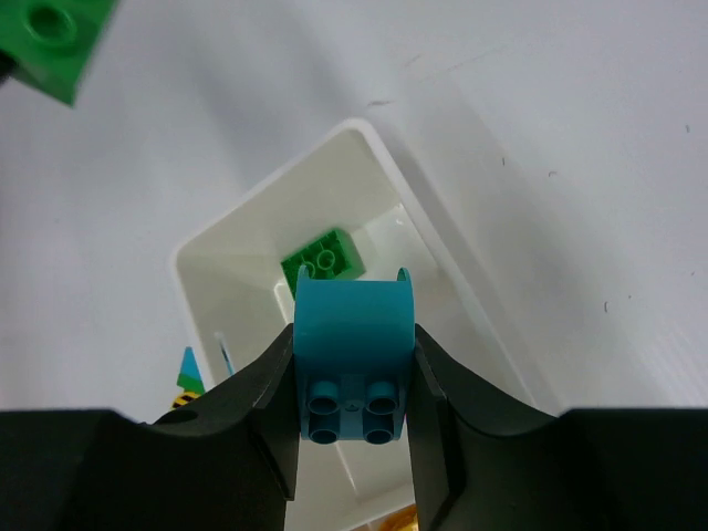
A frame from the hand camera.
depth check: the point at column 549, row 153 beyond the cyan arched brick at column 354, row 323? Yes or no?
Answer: yes
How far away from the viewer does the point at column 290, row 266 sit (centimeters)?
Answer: 30.2 centimeters
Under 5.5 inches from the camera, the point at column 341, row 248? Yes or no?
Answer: no
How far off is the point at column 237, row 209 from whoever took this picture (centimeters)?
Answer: 24.1 centimeters
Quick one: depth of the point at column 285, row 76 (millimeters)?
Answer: 362 millimeters
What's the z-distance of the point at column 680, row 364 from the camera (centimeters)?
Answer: 22.8 centimeters
